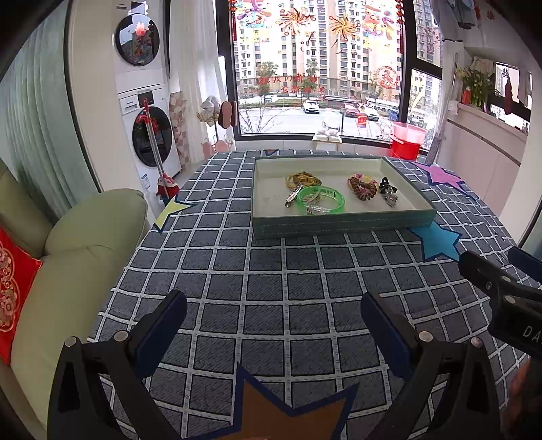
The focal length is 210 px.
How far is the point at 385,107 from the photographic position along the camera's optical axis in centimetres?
163.9

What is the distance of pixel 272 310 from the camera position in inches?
7.64

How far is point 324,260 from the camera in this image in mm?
240

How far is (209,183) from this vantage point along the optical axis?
40.2cm

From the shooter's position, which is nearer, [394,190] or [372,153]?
[394,190]

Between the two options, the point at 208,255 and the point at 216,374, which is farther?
the point at 208,255

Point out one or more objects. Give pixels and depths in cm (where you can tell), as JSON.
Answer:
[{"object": "brown star", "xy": [291, 420]}, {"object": "blue star", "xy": [437, 242], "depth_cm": 24.8}, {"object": "sofa", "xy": [85, 244]}, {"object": "green bangle", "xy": [322, 200]}, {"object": "yellow-brown bracelet", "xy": [303, 178]}, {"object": "brown coil hair tie", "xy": [363, 190]}]

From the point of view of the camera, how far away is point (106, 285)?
0.346 m

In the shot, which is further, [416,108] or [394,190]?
[416,108]

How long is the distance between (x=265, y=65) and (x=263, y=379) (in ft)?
7.261

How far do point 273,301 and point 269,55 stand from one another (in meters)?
2.154

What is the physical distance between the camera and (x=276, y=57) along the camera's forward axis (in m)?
1.472

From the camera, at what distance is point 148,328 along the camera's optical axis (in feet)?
0.222

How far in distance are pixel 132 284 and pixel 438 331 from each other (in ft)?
1.191

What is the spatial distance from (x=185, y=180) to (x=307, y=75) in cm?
151.8

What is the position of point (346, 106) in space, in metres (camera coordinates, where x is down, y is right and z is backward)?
(-1.253, 0.736, -1.725)

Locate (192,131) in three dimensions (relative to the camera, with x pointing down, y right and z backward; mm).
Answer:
(-940, -760, -1702)

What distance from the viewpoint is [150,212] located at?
3.452 ft
